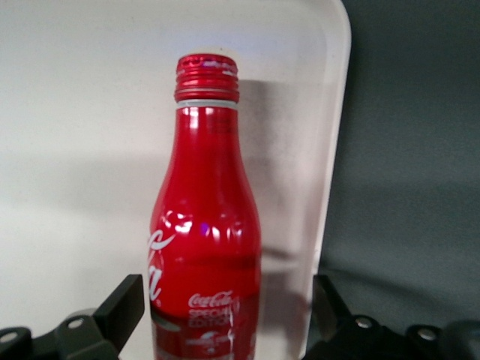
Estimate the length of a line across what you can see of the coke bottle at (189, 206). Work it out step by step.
Physical size ~ 4.4 cm
Opposite edges: (154, 206), (256, 206)
Size in the image = 256 - 154 = 102 px
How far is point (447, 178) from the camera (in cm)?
14.9
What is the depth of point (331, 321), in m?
0.108
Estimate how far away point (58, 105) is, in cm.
17.8
